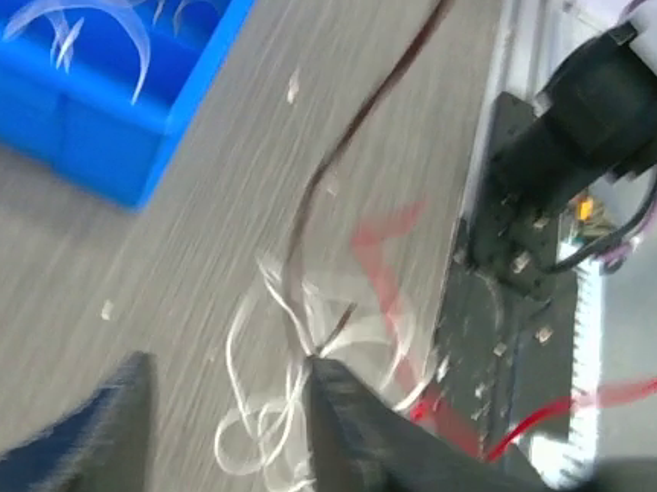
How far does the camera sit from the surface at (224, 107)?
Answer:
0.458 metres
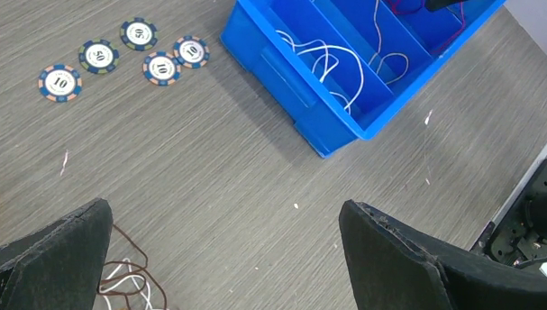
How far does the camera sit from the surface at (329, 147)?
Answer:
0.440 metres
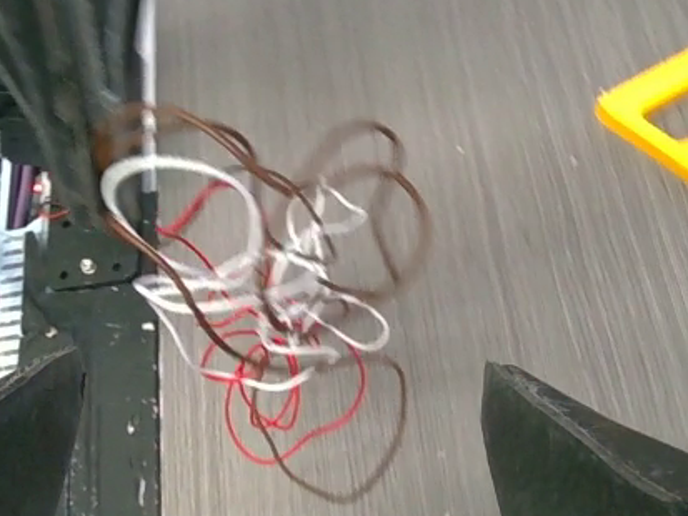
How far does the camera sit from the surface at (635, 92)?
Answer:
0.480 metres
